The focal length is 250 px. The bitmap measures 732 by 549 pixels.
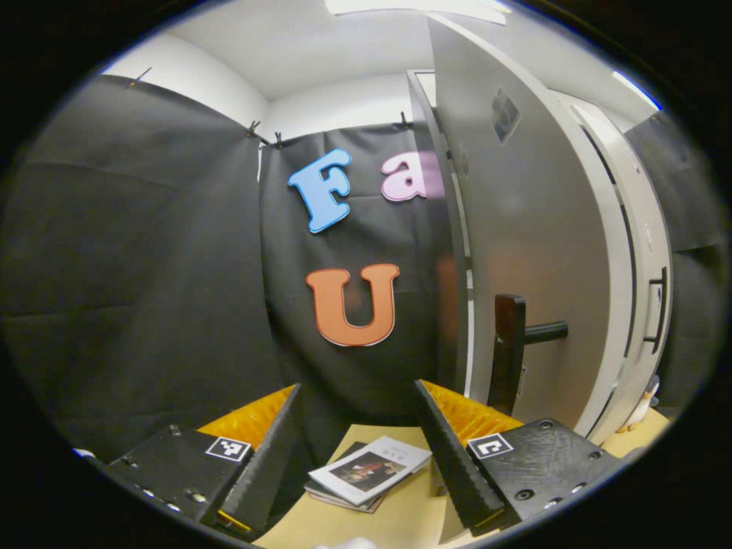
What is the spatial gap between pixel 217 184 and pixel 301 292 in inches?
20.09

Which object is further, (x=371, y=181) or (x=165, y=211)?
(x=371, y=181)

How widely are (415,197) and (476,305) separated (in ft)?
1.925

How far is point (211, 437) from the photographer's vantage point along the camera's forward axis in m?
0.062

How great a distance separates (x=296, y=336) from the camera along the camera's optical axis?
0.821 m

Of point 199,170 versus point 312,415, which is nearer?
point 199,170

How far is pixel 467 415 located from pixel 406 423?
0.902 m

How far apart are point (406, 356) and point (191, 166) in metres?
0.988

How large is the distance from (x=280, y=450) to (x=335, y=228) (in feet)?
2.606

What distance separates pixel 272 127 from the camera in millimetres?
933

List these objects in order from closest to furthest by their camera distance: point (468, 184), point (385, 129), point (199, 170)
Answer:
point (468, 184) < point (199, 170) < point (385, 129)

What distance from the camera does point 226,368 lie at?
1.952 feet

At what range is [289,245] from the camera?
83.0 cm

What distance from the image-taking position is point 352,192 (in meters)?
0.818

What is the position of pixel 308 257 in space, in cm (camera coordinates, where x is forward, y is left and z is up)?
(83.3, 20.1, 6.8)

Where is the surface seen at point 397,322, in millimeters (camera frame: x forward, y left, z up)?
(791, -106, -180)

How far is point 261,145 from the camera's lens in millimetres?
844

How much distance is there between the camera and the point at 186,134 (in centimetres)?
47.0

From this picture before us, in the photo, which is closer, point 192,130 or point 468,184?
point 468,184

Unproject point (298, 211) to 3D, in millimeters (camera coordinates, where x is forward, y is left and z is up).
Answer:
(846, 247, 264)

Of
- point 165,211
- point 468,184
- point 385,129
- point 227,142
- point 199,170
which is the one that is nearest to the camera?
point 468,184

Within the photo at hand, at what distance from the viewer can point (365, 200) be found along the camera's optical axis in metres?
0.812

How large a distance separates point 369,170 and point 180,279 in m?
0.734
